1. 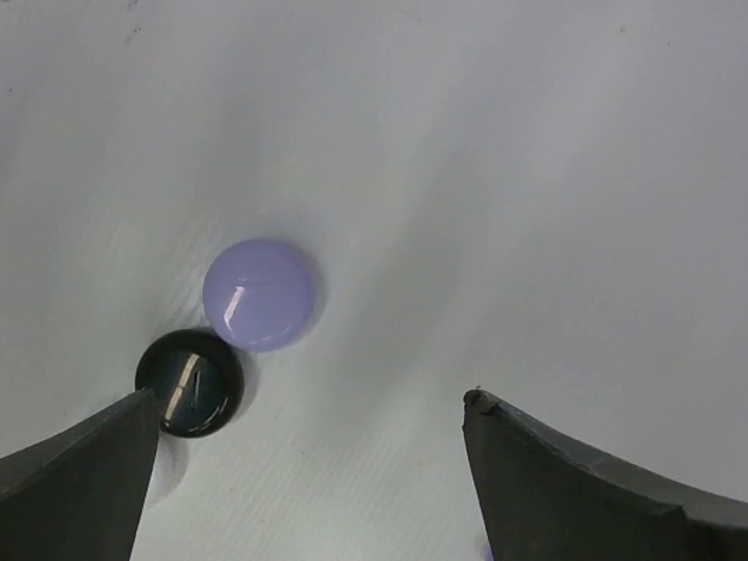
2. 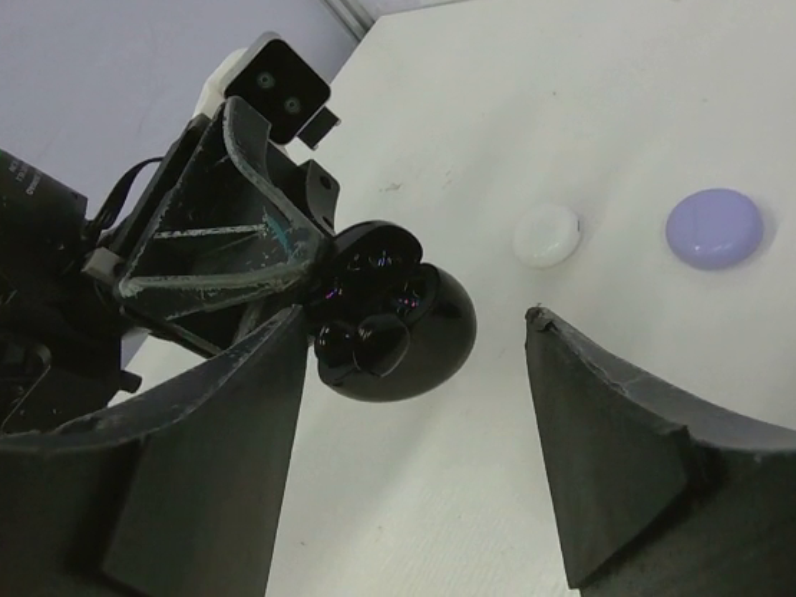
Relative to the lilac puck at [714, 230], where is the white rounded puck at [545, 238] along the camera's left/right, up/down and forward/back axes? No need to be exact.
Left: 8 cm, down: 0 cm, forward: 8 cm.
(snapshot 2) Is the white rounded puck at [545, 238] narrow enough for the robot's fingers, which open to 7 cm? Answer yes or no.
Yes.
